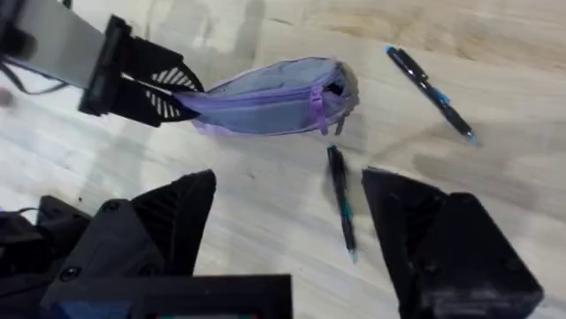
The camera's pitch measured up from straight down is 21 deg.
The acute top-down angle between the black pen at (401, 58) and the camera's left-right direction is 50 deg.
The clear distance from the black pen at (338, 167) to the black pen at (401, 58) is 0.12 m.
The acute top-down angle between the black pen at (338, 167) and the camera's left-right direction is 82 deg.
